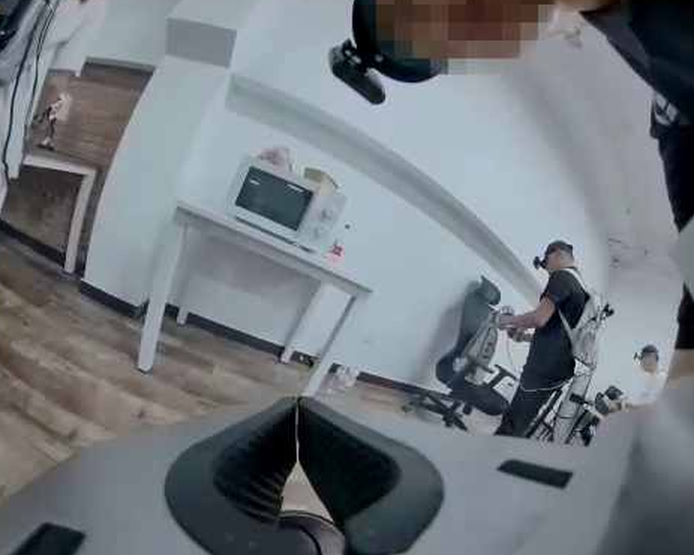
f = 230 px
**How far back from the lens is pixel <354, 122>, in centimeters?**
113.2

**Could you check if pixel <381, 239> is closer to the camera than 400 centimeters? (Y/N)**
Y

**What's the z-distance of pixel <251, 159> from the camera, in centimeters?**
76.1

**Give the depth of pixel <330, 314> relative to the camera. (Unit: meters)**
1.505

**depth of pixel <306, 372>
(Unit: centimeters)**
145.2

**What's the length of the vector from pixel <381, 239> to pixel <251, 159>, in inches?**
37.5

